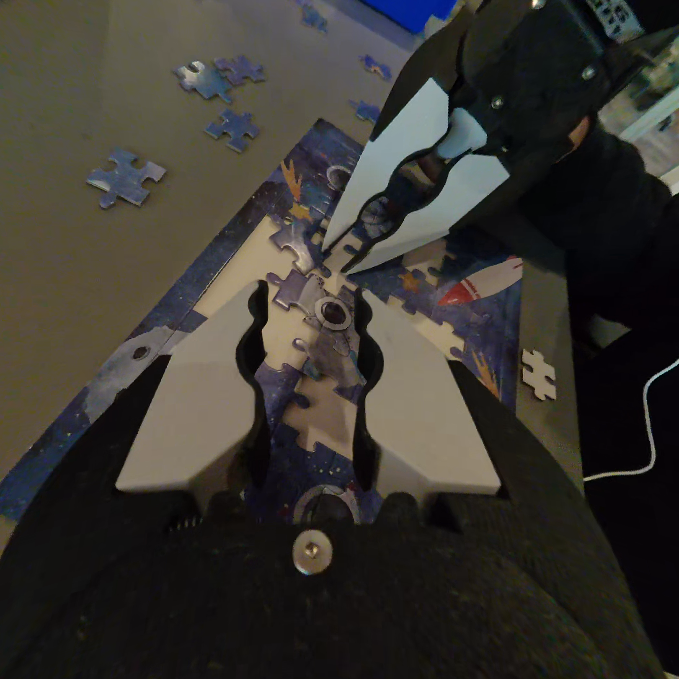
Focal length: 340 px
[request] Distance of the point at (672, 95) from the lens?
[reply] 280.2 centimeters.
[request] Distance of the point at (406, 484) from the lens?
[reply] 7.0 centimeters.
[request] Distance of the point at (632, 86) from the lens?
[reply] 351.1 centimeters.
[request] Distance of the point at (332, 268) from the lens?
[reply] 20.8 centimeters.
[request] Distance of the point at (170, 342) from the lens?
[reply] 14.8 centimeters.
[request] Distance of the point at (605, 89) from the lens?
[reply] 16.4 centimeters.
